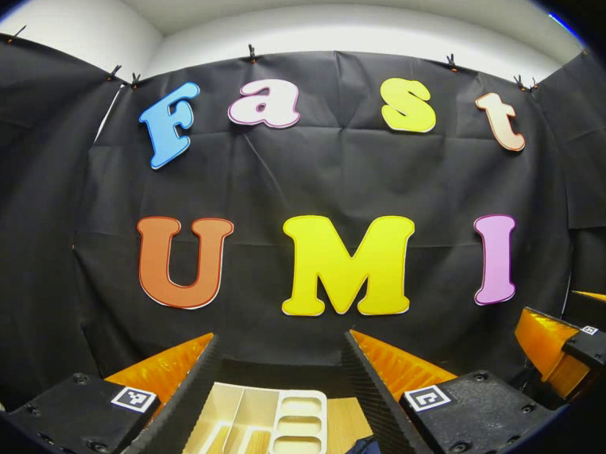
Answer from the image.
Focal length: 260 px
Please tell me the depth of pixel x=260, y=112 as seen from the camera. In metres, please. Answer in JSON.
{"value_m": 0.740}
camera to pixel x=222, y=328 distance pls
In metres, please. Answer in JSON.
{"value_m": 0.611}
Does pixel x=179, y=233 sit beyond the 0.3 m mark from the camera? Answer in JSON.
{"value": true}
